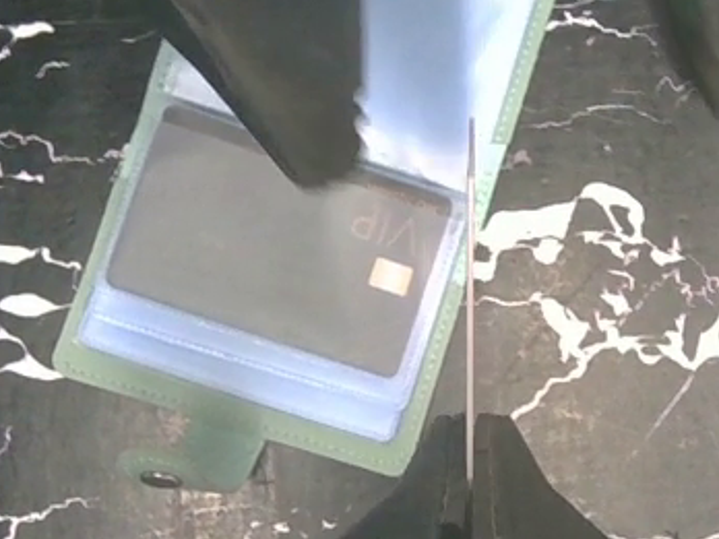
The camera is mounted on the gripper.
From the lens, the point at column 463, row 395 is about 26 cm away.
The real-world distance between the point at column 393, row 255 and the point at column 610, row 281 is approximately 7 cm.
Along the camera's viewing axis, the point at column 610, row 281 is 26 cm out.
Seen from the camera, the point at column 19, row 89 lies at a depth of 28 cm.
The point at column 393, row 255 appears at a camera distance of 26 cm.
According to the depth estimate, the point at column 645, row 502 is 25 cm from the camera.
